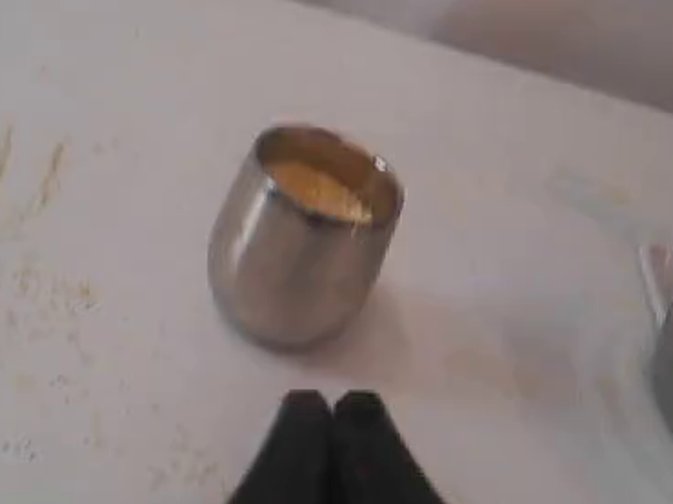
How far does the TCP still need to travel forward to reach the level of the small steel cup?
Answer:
I'd say 0.218 metres.
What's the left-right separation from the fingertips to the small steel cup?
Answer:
Something like 0.011 metres to the left.
